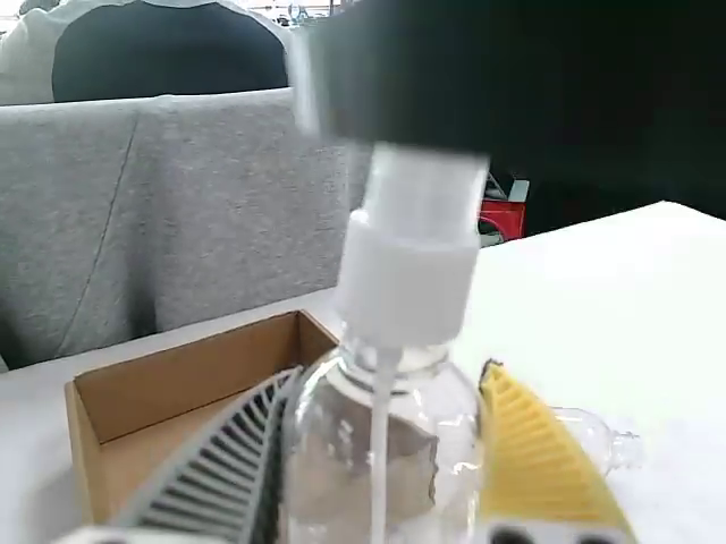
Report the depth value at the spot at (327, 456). about 94 millimetres
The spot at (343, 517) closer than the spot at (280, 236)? yes
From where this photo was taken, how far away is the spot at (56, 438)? about 335 millimetres
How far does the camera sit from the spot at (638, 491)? about 266 millimetres
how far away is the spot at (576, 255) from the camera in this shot about 544 millimetres
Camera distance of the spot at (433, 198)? about 78 millimetres
